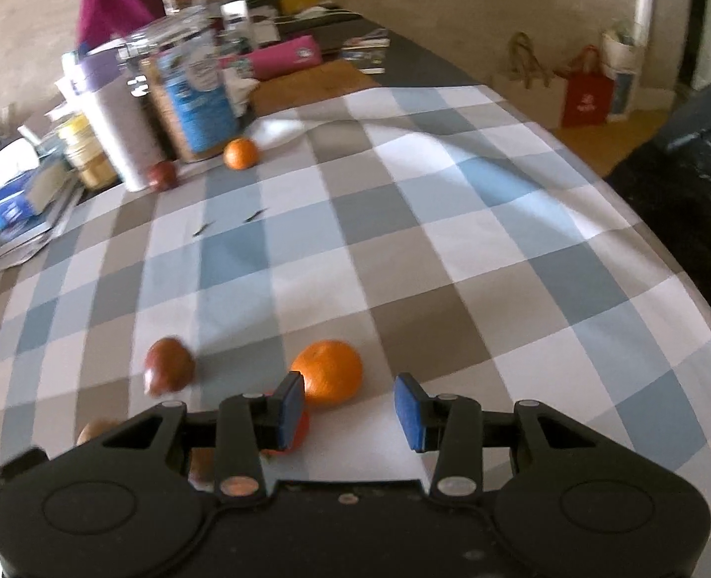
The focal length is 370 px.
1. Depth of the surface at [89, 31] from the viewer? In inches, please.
20.1 inches
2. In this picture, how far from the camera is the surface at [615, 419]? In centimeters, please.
17.9 centimeters
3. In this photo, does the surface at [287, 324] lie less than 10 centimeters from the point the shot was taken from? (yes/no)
no
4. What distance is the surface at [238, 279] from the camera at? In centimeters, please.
29.0 centimeters
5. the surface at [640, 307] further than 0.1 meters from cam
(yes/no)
yes
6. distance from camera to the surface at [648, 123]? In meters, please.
1.665 meters
